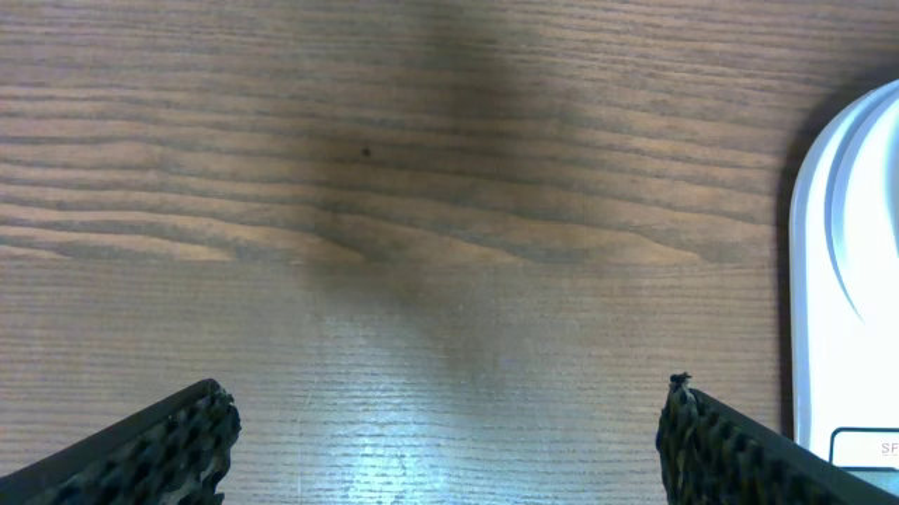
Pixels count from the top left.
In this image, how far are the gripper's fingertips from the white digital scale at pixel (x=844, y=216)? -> Around 200 mm, I'd say.
